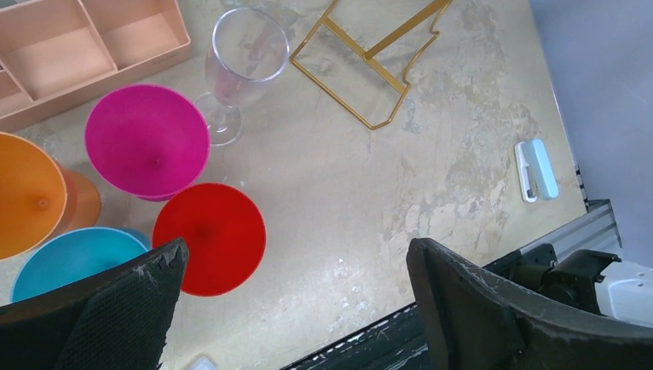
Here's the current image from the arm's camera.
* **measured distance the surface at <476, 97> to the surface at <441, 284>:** 0.571 m
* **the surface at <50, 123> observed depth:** 0.376 m
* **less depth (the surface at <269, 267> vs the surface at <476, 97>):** the surface at <269, 267>
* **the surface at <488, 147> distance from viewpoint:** 0.619 m
